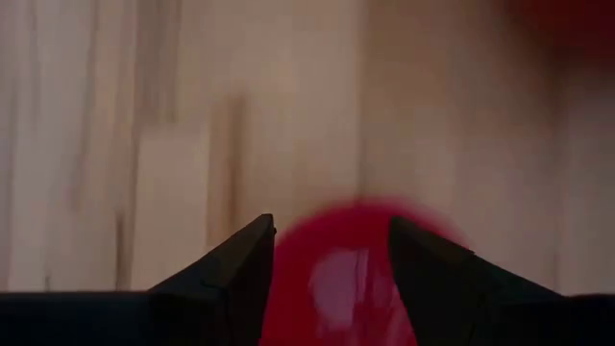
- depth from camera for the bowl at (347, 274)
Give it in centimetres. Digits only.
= 18.7
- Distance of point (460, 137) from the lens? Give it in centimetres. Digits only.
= 21.0
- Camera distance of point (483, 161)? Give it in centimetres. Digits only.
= 21.1
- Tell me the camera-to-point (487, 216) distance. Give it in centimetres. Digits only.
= 21.0
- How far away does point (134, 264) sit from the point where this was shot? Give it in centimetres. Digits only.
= 19.2
